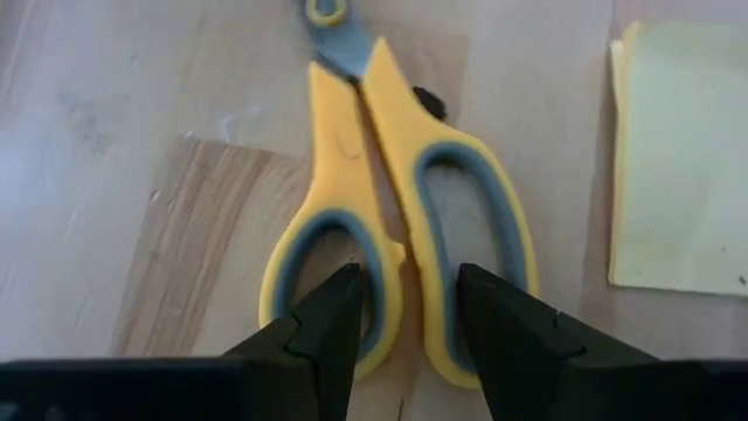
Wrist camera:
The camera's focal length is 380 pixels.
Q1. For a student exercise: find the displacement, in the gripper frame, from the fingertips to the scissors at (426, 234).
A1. 0.2 cm right, 1.8 cm up, 1.0 cm back

